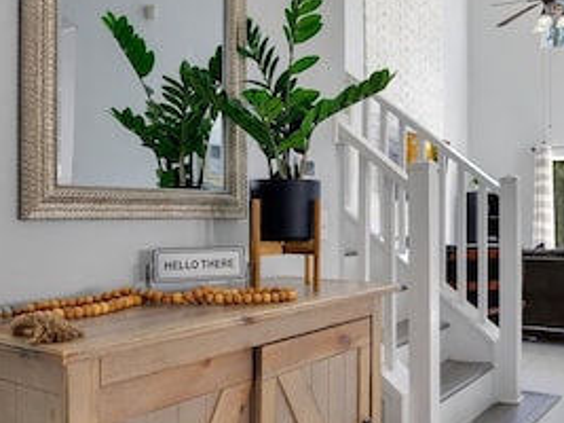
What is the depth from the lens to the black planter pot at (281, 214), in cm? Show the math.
Edges: (251, 194), (320, 194)
Physical span across the view ≈ 19.3 cm
Apparent span = 320 - 251 = 69 px
Focal length ≈ 670 px
Distance = focal length * physical span / apparent span = 670 * 19.3 / 69 = 187.4 cm
